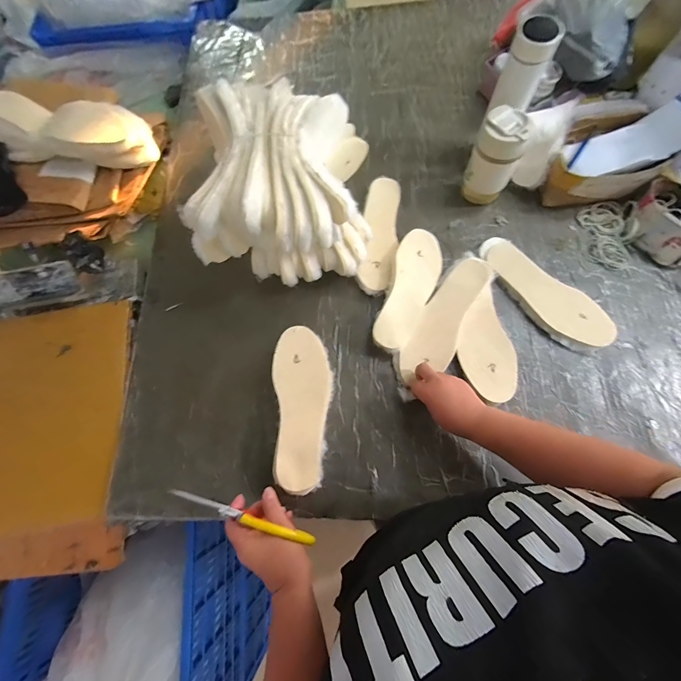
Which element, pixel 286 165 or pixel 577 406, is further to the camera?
pixel 577 406

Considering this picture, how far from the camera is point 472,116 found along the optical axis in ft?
2.364

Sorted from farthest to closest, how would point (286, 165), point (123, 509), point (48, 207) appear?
point (48, 207) → point (123, 509) → point (286, 165)

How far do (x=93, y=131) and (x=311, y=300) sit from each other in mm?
526

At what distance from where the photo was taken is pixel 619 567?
19.3cm

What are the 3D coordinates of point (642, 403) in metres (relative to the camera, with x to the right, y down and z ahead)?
(0.494, 0.102, 0.525)

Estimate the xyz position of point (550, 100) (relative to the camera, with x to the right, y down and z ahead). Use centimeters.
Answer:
(41.5, -47.5, 63.5)

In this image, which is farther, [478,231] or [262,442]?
[478,231]

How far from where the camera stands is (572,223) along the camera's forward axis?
0.637 meters

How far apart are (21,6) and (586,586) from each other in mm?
1745

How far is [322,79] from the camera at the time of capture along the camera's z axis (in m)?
0.793

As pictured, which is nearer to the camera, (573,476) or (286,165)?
(573,476)

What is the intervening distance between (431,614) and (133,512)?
0.517 m

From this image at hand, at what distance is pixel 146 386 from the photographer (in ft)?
1.928

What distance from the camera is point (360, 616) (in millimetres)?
237

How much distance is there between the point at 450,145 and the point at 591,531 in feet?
2.449

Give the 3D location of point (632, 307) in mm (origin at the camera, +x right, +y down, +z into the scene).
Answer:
(524, -58, 577)

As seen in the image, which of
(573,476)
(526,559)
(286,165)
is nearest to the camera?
(526,559)

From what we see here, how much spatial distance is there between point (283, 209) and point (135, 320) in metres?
0.417

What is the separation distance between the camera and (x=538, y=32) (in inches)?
18.77

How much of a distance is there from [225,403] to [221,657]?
0.685 metres

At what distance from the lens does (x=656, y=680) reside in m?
0.149

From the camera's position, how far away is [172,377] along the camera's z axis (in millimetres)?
590
